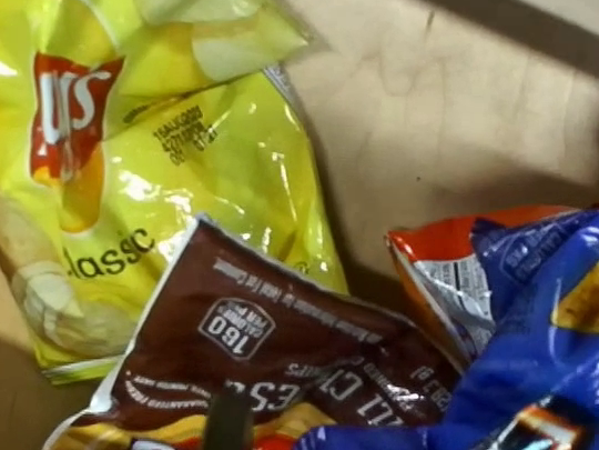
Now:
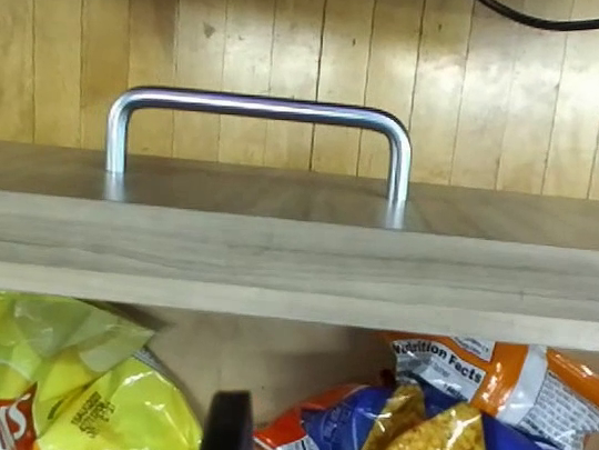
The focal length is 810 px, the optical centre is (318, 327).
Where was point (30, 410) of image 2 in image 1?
[104, 98]
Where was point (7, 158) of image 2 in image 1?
out of view
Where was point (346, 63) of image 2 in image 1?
out of view
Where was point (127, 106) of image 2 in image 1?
out of view
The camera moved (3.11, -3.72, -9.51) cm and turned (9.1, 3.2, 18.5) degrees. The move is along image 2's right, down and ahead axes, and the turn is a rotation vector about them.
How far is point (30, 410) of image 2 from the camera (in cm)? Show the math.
Same point in image 1: (104, 98)
Lens distortion: small
Corrected for the turn = (104, 98) rotated by (-9.1, -3.2, -18.5) degrees = (20, 312)
Parallax in y = 312 - 410 = -98 px
Pixels from centre = 312 - 327 = -15 px
Depth = (focal length · move down - pixels from centre · move ahead) / parallax = (810 · (-3.72) - (-15) · (-9.51)) / (-98) = (-3013.2 - 142.65) / (-98) = -3155.85 / (-98) = 32.2 cm
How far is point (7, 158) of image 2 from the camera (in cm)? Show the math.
Same point in image 1: out of view, so can't triangulate
Estimated depth ≈ 29.1 cm
